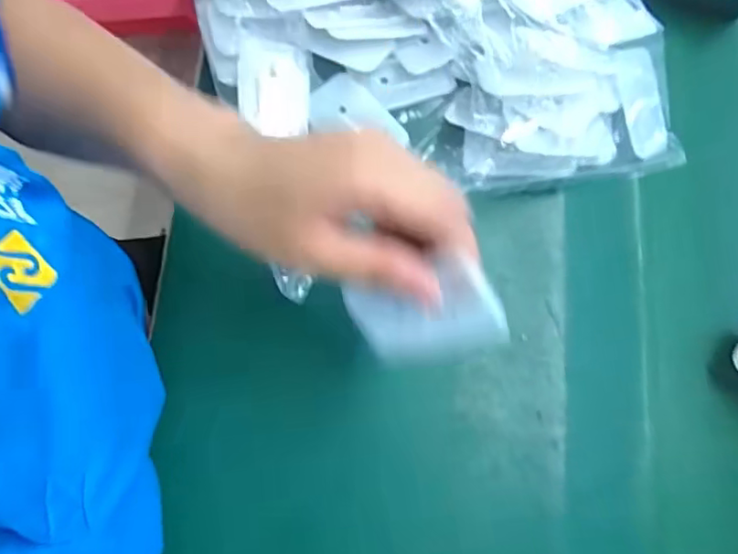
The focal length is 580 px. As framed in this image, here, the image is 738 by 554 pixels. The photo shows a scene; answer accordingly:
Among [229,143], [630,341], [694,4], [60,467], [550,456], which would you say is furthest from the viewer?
[694,4]

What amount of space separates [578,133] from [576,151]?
0.010m

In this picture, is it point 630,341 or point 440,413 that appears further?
point 630,341

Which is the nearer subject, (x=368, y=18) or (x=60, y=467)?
(x=60, y=467)

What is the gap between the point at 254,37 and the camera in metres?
0.384

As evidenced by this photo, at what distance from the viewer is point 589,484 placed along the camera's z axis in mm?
341

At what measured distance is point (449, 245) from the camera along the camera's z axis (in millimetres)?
229

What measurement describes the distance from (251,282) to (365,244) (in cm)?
13.9

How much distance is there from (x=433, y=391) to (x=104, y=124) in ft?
0.740

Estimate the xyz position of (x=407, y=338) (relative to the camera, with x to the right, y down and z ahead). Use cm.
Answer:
(1.8, 2.9, 26.9)

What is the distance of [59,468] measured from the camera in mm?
206

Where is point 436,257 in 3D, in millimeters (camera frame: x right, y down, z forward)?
(27, -8, 230)

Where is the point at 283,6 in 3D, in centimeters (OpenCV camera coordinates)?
(-5.5, -17.4, 37.1)

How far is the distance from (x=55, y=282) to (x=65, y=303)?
1.0cm

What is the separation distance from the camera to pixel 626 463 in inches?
13.84

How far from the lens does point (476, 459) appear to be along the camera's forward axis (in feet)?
1.102

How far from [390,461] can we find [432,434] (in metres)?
0.028

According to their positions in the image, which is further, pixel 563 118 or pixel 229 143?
pixel 563 118

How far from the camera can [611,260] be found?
38.5cm

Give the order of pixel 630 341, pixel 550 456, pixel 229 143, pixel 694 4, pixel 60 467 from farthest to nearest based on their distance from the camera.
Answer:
1. pixel 694 4
2. pixel 630 341
3. pixel 550 456
4. pixel 229 143
5. pixel 60 467

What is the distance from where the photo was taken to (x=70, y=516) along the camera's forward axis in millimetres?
209

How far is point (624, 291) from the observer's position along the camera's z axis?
15.11 inches

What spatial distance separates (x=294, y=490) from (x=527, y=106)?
261 millimetres
